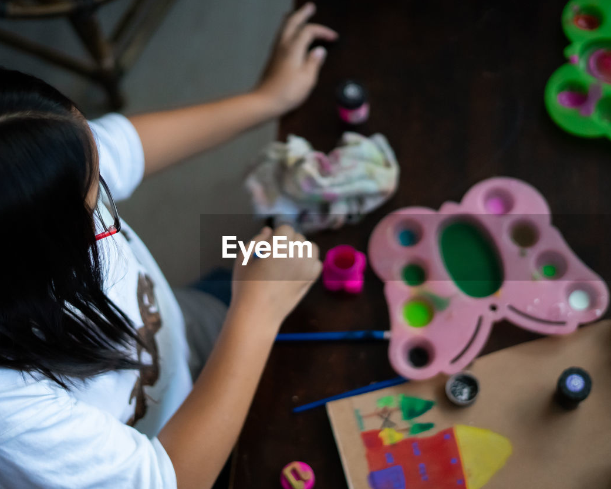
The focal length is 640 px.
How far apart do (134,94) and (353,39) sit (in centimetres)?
94

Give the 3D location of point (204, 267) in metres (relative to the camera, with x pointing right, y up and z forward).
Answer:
(-0.21, -0.05, 1.33)

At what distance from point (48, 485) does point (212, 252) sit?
79cm

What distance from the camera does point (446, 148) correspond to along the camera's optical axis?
0.80 metres

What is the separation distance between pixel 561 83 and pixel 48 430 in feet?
2.33

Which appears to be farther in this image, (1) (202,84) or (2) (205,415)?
(1) (202,84)

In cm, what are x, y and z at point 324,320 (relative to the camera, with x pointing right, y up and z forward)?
(2, -8, 72)

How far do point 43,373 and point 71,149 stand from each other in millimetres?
205

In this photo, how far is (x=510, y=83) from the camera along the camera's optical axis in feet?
2.72

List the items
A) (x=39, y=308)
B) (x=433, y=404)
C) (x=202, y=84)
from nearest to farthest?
(x=39, y=308), (x=433, y=404), (x=202, y=84)

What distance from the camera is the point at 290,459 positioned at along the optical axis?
0.64 meters

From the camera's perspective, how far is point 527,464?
62cm

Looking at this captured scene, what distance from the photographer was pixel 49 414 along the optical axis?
551mm

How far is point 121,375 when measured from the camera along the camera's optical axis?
0.68 metres

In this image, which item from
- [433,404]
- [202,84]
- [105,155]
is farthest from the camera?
[202,84]

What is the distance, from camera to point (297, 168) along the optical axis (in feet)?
2.56

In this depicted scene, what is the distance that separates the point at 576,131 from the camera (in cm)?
78

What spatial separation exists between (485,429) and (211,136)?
0.52m

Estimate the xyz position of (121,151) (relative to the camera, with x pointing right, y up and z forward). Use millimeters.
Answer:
(-226, 115, 792)

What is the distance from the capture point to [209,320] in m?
0.90

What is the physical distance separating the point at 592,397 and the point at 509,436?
0.31 feet

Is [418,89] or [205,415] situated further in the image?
[418,89]

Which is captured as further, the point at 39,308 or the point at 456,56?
the point at 456,56
